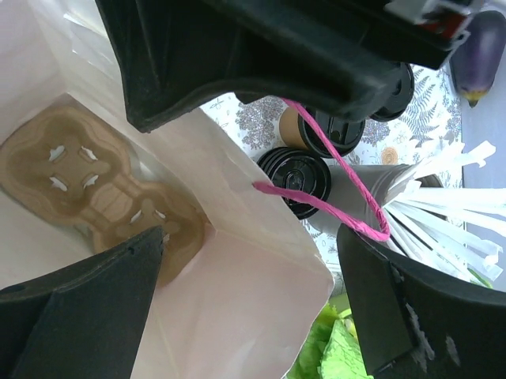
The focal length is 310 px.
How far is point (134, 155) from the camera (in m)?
0.37
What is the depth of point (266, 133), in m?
0.43
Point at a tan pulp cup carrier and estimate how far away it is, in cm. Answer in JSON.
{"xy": [66, 167], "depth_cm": 34.3}
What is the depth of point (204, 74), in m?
0.10
